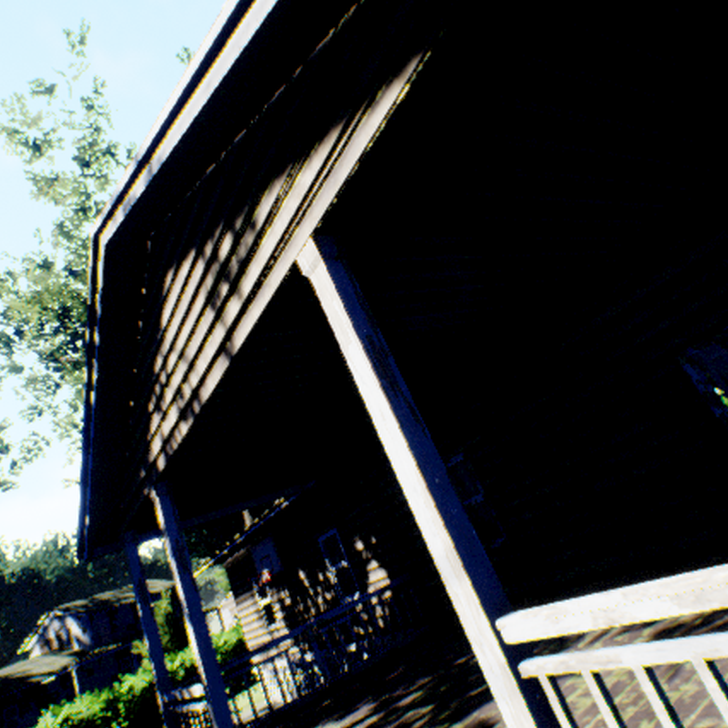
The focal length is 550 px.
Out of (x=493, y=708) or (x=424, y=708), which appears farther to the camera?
(x=424, y=708)

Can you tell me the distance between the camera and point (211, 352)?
510 cm

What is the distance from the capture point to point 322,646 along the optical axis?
48.0 feet

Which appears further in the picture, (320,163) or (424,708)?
(424,708)

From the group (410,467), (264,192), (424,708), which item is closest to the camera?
(410,467)

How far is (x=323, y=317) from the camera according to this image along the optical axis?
15.3ft

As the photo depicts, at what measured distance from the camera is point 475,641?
288cm

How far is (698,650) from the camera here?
2.07 m

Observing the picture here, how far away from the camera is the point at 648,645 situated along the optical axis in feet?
7.41

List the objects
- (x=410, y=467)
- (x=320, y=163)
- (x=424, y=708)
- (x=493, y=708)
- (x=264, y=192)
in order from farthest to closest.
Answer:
(x=424, y=708)
(x=493, y=708)
(x=264, y=192)
(x=320, y=163)
(x=410, y=467)

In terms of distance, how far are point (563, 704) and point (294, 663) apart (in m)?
15.6

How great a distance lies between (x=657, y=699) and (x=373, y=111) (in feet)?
9.64

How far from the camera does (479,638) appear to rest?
285 centimetres

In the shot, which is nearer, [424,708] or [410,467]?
[410,467]

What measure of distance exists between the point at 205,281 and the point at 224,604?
250ft

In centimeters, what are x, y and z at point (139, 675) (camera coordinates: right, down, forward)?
(-884, 1208, 2183)

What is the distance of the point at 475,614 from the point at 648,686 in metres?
0.81

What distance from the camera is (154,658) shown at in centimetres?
846

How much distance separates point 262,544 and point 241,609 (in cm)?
435

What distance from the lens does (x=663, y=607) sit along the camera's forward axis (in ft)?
7.01

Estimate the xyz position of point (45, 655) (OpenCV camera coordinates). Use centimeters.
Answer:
(-2866, 2585, 4960)

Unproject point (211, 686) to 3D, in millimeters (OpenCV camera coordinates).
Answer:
(-1780, 3673, 6468)

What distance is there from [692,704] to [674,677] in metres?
0.54
